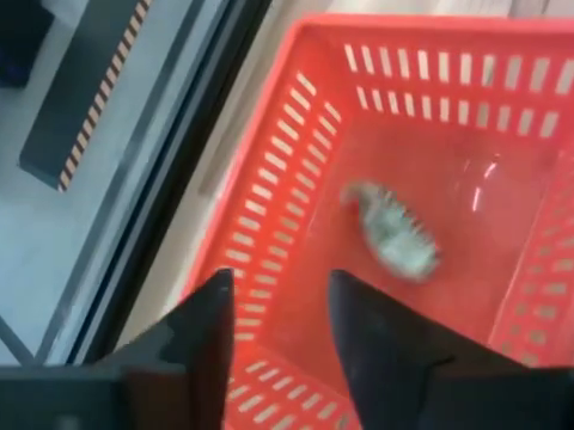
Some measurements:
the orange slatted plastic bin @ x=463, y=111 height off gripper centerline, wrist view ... up: 4.3 cm
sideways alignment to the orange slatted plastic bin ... right: 7.3 cm
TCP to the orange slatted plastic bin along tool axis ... 5.8 cm
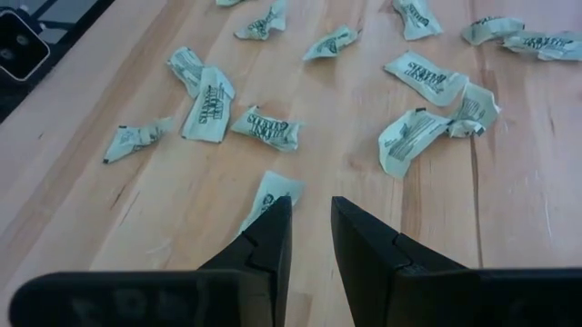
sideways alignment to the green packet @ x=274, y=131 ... left: 2.2 cm
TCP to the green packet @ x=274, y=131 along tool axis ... 10.7 cm
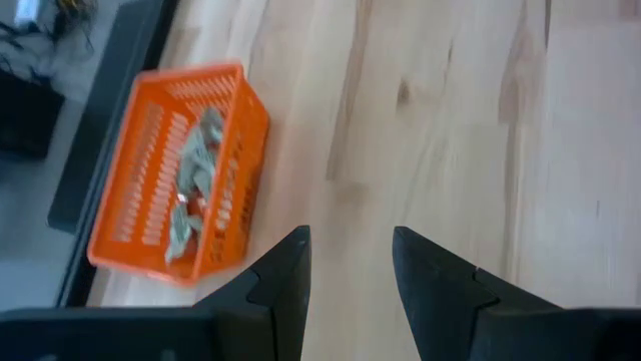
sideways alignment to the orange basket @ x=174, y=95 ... left: 13.8 cm
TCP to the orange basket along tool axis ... 18.7 cm
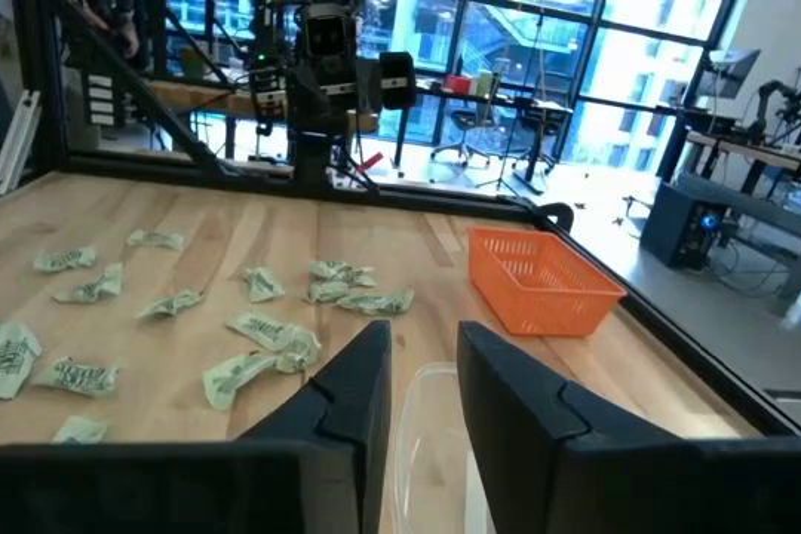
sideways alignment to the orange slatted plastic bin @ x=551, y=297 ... right: 13.3 cm
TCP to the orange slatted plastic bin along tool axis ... 29.9 cm
